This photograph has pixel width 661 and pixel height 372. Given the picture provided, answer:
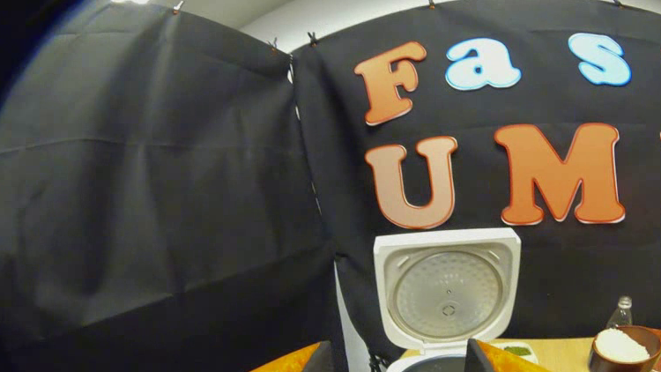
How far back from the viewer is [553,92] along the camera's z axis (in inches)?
22.95

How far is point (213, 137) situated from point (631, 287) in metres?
1.348

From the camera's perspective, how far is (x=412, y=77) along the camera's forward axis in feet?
2.984

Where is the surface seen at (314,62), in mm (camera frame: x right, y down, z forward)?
(-109, -672, 1231)

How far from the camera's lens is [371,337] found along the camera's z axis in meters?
1.050

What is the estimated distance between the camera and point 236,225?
0.784 m

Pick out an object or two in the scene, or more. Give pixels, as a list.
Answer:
- wooden spoon (620, 350)

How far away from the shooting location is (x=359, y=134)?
3.514 ft

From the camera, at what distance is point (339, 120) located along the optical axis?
3.786 feet

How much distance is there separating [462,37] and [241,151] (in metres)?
0.858

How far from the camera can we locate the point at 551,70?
22.89 inches

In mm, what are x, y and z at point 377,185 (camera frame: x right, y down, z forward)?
(171, -3, 1020)

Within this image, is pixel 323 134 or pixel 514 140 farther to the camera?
pixel 323 134

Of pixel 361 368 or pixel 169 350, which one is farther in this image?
pixel 361 368

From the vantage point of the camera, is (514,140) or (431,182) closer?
(514,140)

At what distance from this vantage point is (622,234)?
432 millimetres

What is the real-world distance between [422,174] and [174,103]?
829 millimetres

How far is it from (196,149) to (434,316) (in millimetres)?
774
